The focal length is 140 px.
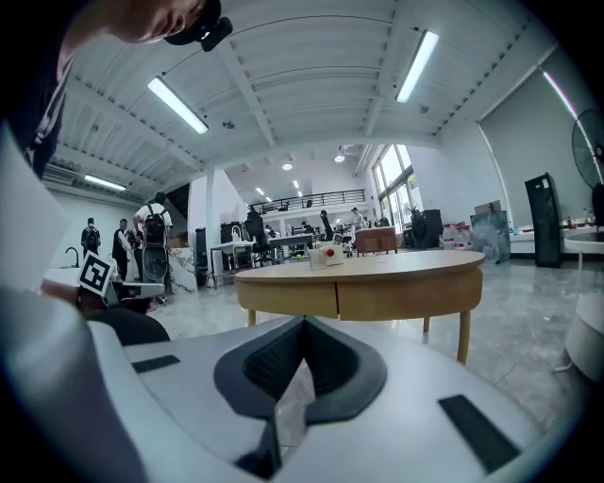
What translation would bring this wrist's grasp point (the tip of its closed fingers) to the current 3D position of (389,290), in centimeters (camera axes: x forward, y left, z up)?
(20.8, -21.8, -6.2)

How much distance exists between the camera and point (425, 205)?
342.6 centimetres

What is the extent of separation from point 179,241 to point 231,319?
3.049m

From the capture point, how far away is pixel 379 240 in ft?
6.876

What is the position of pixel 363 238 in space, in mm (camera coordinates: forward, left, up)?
(2172, -947, 86)

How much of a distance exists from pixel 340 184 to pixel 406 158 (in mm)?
2943

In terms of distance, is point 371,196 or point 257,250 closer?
point 257,250

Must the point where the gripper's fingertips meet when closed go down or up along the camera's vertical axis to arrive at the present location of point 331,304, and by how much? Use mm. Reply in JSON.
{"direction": "down", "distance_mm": 119}

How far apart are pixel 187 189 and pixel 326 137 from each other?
13.338ft

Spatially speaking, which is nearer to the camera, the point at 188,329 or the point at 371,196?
the point at 188,329

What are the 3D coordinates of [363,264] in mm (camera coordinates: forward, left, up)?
(496, -217, -77)

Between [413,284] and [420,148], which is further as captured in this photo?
[420,148]

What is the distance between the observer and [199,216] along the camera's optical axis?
3.236 metres

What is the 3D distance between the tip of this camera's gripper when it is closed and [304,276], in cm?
29.3

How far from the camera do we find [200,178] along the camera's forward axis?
327.5 cm

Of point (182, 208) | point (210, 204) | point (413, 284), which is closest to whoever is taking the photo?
point (413, 284)

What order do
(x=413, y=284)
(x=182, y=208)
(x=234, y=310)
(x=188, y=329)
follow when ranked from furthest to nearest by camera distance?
(x=182, y=208), (x=234, y=310), (x=188, y=329), (x=413, y=284)

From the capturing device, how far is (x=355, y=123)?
225.9 cm

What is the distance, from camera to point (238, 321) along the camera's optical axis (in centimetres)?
106.4

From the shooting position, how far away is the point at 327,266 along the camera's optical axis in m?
0.564

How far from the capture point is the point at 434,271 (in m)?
0.259

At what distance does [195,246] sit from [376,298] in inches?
156.18

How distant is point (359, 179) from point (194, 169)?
6.265 metres

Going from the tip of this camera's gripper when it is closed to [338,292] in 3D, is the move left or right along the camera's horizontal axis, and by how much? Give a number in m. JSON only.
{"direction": "right", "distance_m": 0.099}

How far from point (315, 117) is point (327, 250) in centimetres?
282.4

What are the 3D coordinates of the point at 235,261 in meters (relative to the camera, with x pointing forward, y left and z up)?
(2.170, 1.118, -0.295)

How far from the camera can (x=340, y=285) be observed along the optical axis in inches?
14.35
